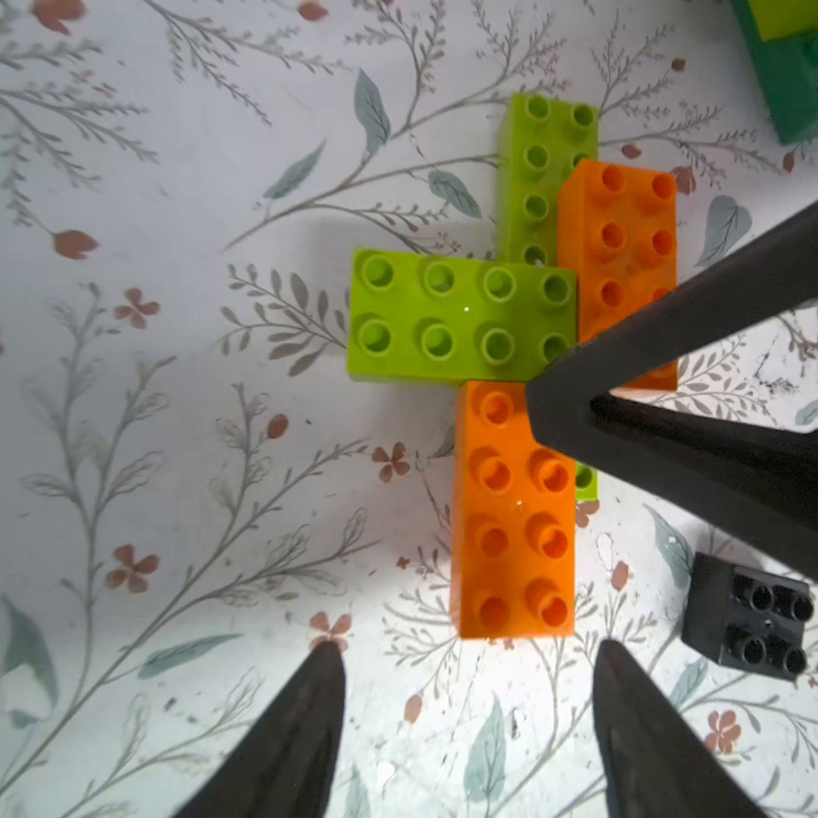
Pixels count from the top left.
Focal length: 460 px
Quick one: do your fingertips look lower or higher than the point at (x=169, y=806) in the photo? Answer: higher
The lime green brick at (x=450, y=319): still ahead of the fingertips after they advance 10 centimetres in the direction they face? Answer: no
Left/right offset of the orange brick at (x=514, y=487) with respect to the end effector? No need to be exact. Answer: right: 1 centimetre
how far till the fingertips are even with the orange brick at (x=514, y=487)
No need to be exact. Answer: 4 centimetres
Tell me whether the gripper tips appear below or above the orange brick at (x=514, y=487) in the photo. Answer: below
